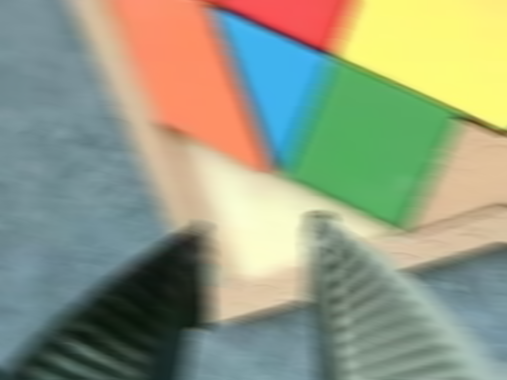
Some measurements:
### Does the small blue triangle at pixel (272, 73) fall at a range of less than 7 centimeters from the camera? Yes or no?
no

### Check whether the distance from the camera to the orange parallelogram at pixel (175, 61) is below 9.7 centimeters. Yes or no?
no

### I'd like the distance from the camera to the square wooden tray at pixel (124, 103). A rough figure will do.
around 18 centimeters

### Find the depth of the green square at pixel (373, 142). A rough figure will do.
around 17 centimeters

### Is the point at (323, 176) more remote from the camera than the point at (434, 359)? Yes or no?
yes

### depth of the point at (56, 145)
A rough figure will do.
around 19 centimeters

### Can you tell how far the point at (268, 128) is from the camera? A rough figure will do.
around 17 centimeters

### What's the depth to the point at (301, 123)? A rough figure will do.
around 17 centimeters

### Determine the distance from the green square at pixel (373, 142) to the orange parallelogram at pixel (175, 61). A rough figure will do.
around 6 centimeters

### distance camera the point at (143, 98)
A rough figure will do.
around 18 centimeters

